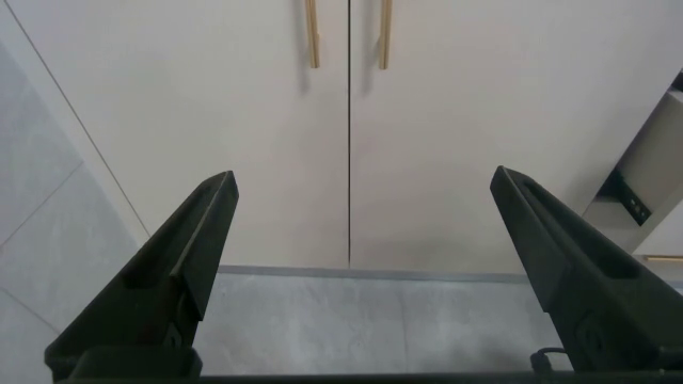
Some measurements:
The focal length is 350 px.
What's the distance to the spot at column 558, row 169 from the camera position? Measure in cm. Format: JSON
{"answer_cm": 53}
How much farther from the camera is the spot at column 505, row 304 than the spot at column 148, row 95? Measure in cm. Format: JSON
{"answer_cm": 31}
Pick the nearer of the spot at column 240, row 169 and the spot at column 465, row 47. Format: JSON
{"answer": "spot at column 465, row 47"}
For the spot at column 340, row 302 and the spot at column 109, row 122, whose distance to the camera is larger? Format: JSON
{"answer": "spot at column 340, row 302"}
